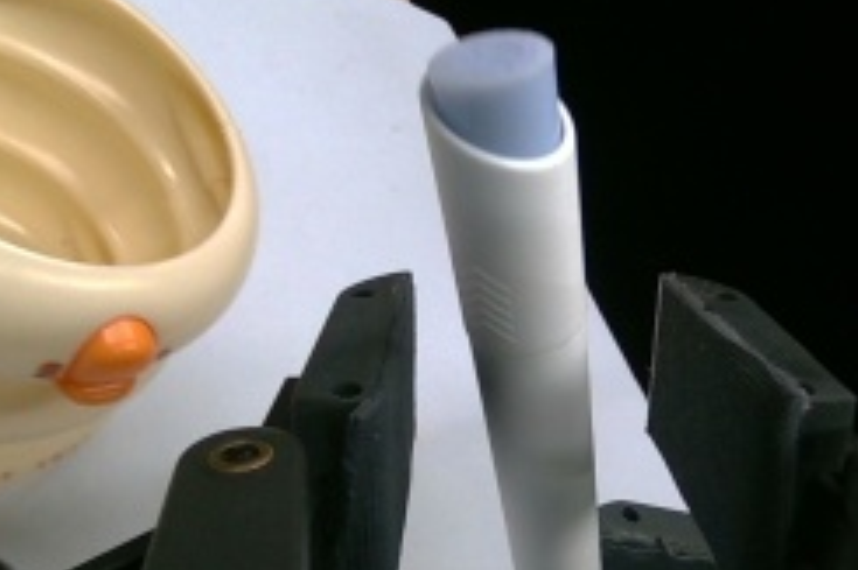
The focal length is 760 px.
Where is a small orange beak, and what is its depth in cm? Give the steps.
Pixel: (120, 347)
Edges: (75, 398), (146, 327)
Span in pixels = sqrt((146 - 75)^2 + (398 - 327)^2) = 100 px
True span ≈ 2.0 cm
Depth = focal length * true span / span in pixels = 760 * 2.0 / 100 = 15.2 cm
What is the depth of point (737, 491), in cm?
8.8
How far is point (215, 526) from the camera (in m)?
0.063
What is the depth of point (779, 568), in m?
0.083
